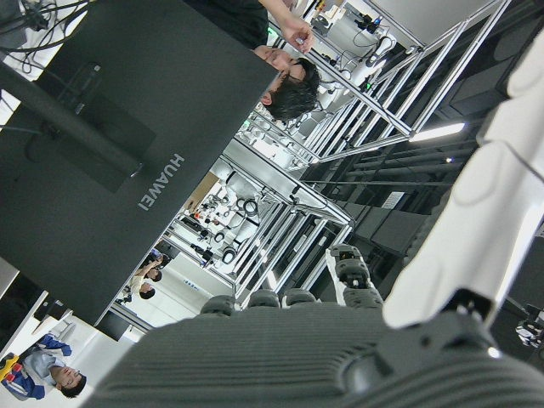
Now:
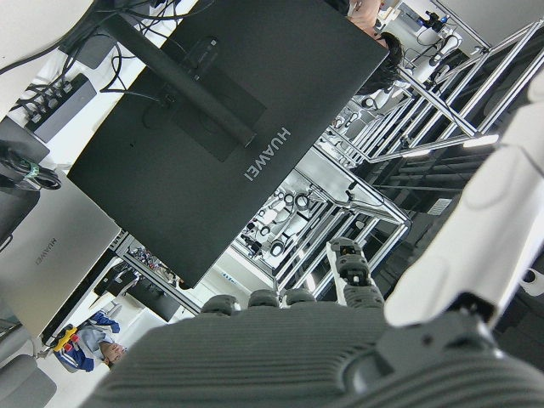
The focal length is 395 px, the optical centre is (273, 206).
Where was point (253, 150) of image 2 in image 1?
[146, 178]
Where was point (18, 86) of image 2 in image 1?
out of view
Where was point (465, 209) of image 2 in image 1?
on the gripper
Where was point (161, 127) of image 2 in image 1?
[47, 159]
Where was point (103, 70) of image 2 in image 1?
out of view
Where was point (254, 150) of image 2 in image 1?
[147, 179]
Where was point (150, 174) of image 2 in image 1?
[39, 210]
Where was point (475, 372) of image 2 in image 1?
on the gripper
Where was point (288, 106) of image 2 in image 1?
[179, 132]
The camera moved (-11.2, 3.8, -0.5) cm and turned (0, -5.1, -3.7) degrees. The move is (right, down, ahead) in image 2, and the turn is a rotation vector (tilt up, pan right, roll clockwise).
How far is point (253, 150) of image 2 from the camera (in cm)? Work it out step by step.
In image 1: (146, 178)
Lens distortion: small
With the camera's turn undone = (146, 178) rotated by (0, 5.1, 3.7) degrees = (186, 172)
Parallax in x = 186 − 253 = -67 px
Pixels from centre = 186 − 273 = -87 px
Depth = (focal length × move right − pixels from centre × move ahead) / parallax = (395 × (-11.2) − (-87) × (-0.5)) / (-67) = (-4424 − 43.5) / (-67) = -4467.5 / (-67) = 66.7 cm
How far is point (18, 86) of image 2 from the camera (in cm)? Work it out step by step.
In image 1: out of view, so can't triangulate
Estimated depth ≈ 47.0 cm
